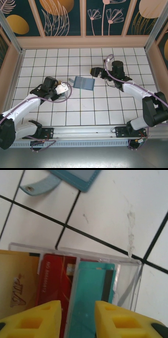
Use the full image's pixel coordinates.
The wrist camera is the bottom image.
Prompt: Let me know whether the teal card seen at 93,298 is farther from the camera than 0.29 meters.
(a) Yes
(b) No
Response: b

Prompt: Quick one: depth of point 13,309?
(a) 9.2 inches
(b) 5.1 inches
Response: b

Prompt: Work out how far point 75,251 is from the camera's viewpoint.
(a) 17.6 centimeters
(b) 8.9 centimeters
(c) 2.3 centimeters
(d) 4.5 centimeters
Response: a

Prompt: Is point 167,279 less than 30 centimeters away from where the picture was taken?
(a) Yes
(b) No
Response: a

